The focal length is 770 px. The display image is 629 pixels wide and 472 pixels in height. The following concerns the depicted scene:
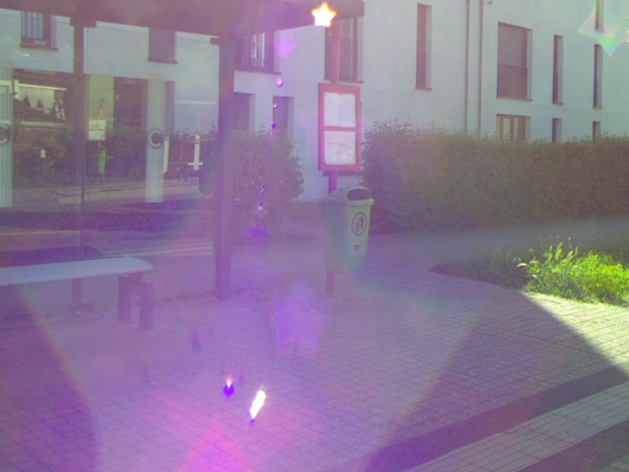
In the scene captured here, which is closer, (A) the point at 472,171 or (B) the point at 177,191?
(B) the point at 177,191

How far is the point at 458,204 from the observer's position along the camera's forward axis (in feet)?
44.0

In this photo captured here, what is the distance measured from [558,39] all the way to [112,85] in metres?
18.0

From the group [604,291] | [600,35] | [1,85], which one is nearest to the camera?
[1,85]

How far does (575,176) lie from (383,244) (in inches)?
280

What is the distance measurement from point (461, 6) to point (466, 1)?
0.27 meters

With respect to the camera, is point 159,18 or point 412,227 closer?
point 159,18

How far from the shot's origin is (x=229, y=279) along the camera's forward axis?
24.1 ft

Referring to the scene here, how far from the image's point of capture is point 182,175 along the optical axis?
9551mm

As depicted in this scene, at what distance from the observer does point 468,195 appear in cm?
1346

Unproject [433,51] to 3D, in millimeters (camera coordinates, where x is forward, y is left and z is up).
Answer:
(22126, -3397, 5134)

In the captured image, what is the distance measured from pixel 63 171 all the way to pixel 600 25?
2586cm

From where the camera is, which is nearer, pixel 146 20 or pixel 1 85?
pixel 1 85

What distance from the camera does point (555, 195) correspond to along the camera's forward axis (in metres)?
15.7

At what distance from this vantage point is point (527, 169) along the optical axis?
48.6ft

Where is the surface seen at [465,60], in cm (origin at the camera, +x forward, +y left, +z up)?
(2323, -453, 510)

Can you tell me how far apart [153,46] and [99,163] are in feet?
24.2

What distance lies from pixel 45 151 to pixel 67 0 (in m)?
3.47

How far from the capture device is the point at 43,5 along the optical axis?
532 cm

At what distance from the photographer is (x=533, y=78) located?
26.3m

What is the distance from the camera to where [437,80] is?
22.3 meters

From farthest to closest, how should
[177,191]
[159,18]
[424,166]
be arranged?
[424,166] → [177,191] → [159,18]

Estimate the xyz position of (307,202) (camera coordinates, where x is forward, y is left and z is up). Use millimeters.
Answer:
(16079, 160, 681)
